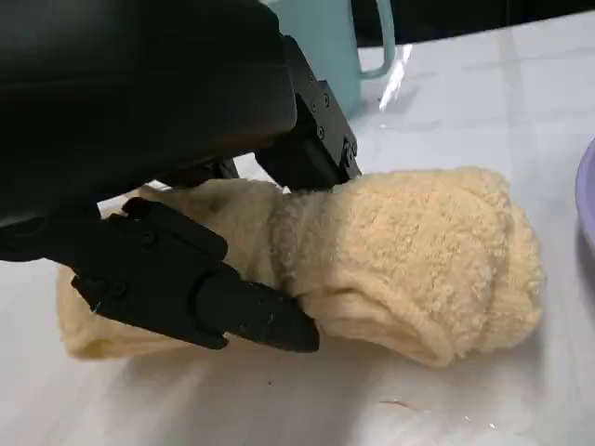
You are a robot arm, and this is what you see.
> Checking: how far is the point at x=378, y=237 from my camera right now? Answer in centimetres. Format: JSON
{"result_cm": 10.6}
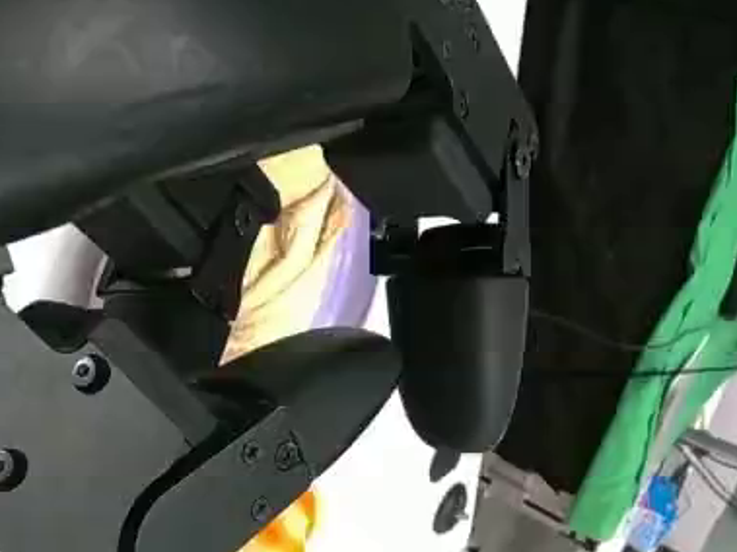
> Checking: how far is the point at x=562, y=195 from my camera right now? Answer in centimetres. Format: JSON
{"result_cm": 94.5}
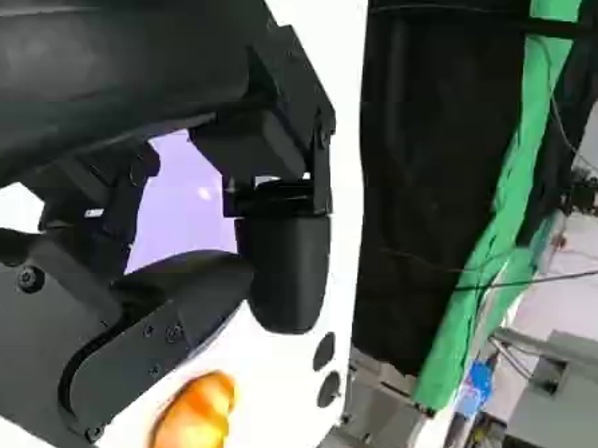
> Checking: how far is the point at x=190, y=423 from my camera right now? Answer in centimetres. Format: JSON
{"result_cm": 42.3}
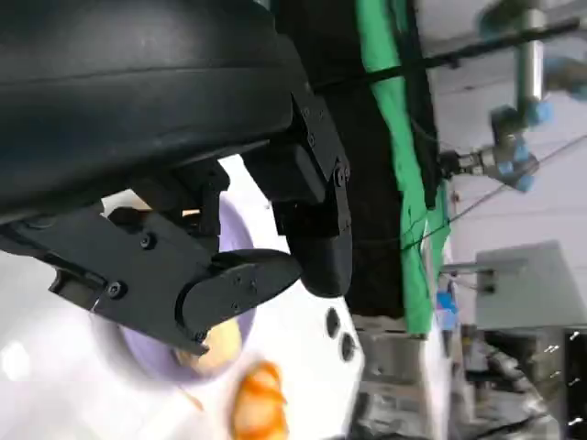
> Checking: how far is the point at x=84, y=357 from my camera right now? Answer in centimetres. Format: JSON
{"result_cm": 27.9}
